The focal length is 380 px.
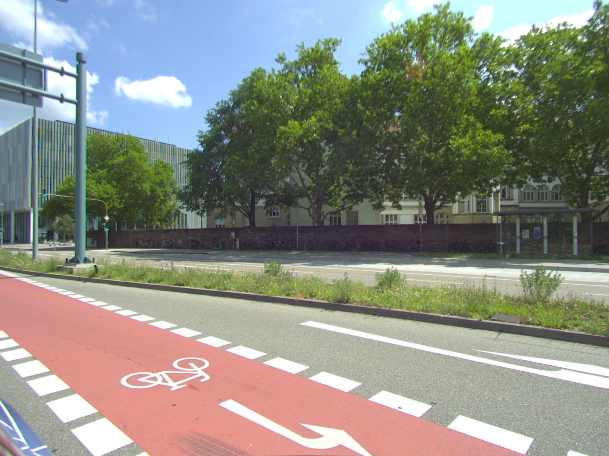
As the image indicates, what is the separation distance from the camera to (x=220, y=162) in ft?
111

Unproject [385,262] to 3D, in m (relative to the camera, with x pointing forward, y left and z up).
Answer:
(22.05, -4.69, -1.92)

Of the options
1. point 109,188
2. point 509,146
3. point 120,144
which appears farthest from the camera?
point 120,144

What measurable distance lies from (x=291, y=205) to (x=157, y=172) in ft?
93.0

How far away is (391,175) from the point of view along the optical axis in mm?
32310

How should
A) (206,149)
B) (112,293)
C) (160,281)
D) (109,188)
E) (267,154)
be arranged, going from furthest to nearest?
(109,188) > (206,149) > (267,154) > (160,281) > (112,293)

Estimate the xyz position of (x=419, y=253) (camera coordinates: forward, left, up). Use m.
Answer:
(26.08, -7.91, -1.73)

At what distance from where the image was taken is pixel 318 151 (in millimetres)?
27136

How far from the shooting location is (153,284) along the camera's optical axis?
10093mm

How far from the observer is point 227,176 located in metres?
30.7

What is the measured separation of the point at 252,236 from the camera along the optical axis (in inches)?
1496

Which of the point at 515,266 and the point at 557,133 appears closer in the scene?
the point at 515,266

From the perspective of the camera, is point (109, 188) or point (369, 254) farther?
point (109, 188)

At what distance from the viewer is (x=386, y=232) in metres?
31.5

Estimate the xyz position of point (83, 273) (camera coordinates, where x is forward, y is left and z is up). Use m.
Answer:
(12.73, 7.35, -1.48)

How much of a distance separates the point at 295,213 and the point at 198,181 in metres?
13.8

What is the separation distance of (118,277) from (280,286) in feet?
18.1

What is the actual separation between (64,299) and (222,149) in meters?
27.9

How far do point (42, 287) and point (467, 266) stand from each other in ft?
57.3

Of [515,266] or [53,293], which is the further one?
[515,266]

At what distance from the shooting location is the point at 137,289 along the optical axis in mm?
9886

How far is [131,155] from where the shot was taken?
49499 millimetres

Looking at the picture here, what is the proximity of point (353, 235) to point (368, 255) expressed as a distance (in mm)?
5446
